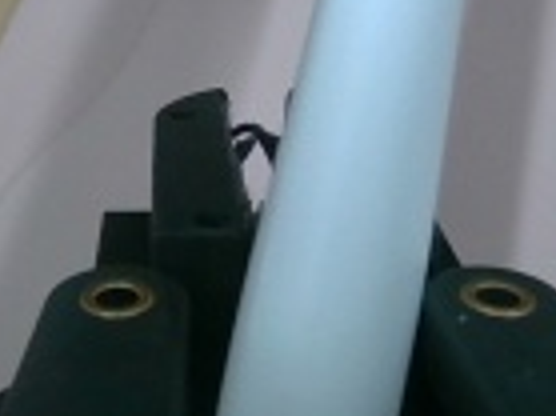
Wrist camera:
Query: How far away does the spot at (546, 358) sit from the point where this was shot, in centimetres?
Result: Approx. 7.5 centimeters.
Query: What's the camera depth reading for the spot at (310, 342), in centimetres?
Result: Approx. 7.9 centimeters.
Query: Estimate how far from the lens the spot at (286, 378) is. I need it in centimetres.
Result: Approx. 7.8 centimeters.
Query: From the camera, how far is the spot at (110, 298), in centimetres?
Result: Approx. 8.2 centimeters.
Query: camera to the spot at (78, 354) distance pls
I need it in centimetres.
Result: Approx. 7.2 centimeters.
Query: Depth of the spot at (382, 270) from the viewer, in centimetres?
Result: Approx. 8.2 centimeters.
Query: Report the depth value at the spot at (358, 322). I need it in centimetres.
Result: Approx. 8.0 centimeters.
